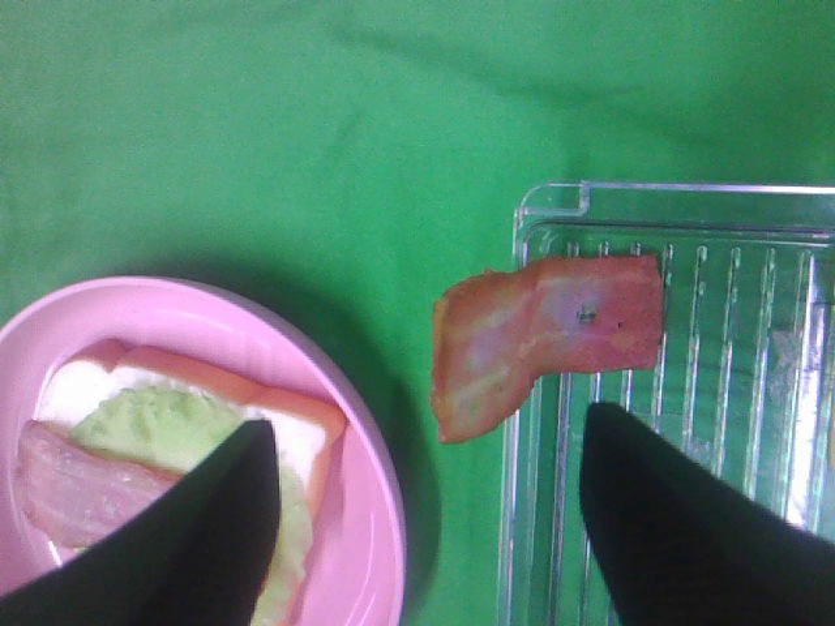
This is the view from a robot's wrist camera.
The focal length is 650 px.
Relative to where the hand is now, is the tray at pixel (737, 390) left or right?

right

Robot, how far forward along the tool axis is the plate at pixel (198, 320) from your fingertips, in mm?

160 mm

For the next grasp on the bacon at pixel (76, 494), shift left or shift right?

left

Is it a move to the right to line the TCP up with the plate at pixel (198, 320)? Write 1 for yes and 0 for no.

0

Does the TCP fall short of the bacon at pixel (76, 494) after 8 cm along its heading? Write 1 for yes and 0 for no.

1

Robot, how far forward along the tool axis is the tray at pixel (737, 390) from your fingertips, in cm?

11.0 cm

